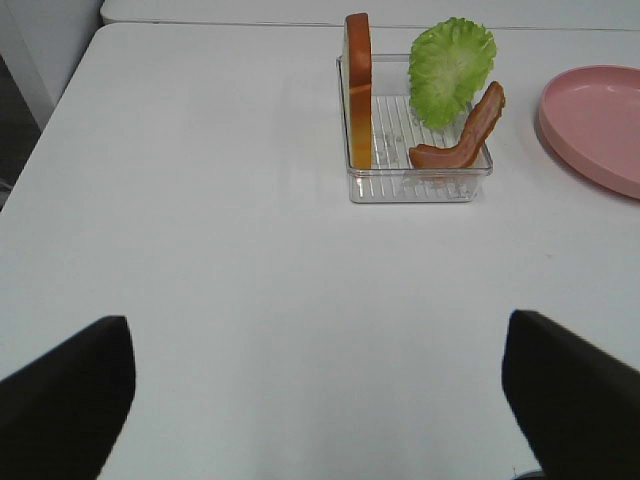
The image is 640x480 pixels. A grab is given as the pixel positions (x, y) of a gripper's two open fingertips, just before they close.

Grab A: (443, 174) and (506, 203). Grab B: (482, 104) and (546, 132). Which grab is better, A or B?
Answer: A

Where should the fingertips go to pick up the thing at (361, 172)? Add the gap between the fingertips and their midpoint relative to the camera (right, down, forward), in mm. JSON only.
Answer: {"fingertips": [[474, 93], [493, 144]], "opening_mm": 75, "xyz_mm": [155, -95, 466]}

